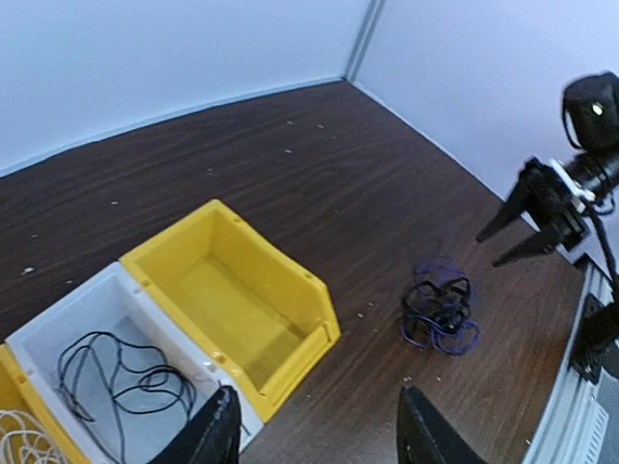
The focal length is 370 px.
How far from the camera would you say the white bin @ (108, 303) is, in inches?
About 11.2 inches.
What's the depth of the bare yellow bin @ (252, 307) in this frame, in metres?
It's roughly 0.373 metres from the lens.
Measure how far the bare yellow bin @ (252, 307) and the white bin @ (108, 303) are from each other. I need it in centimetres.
Best guess: 14.8 centimetres.
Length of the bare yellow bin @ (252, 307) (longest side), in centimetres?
18.3 centimetres, roughly.
